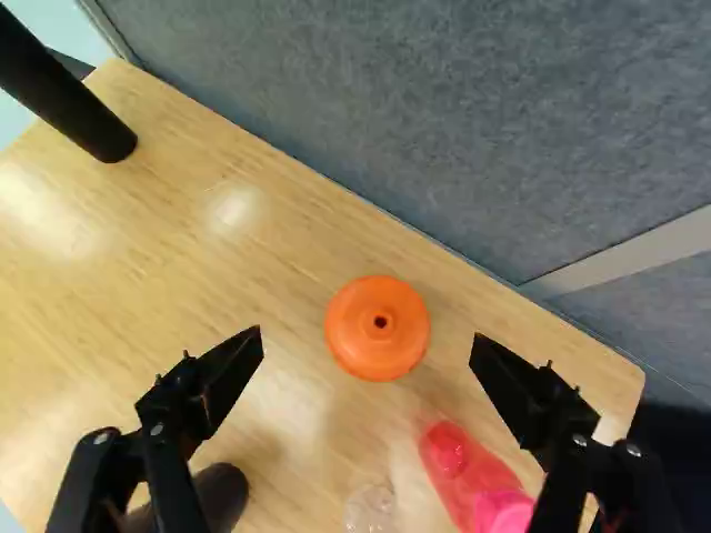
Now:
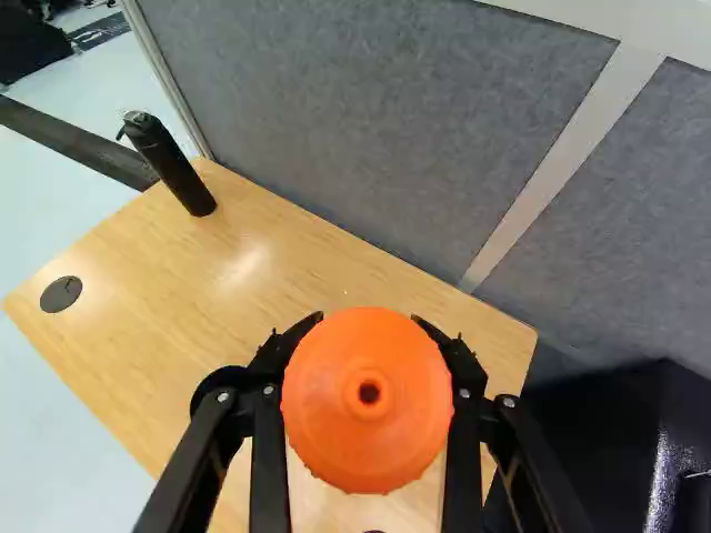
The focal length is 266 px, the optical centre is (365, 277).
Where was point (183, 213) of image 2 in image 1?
[82, 158]
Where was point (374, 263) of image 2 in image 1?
[394, 249]
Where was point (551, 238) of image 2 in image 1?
out of view
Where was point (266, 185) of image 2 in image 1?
[218, 105]
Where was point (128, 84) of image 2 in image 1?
out of view
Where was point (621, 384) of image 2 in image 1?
out of view
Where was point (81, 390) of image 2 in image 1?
out of view
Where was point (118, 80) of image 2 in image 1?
out of view
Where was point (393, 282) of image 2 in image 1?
[424, 283]
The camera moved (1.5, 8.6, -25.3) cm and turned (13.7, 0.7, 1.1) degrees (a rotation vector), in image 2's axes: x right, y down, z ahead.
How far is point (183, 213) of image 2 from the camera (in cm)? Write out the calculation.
In image 1: (82, 158)
Lens distortion: too large to triangulate
Depth by eye ≈ 71.1 cm
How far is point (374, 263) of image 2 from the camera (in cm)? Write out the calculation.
In image 1: (394, 249)
Lens distortion: small
Corrected for the turn = (394, 249) rotated by (-13.7, -0.7, -1.1) degrees = (391, 312)
Disparity in y = 312 − 263 = 49 px
Pixels from centre = 312 − 277 = 35 px
Depth = (focal length × move down − pixels from centre × move ahead) ÷ disparity = (266 × 8.6 − 35 × (-25.3)) ÷ 49 = (2287.6 − (-885.5)) ÷ 49 = 3173.1 ÷ 49 = 64.8 cm
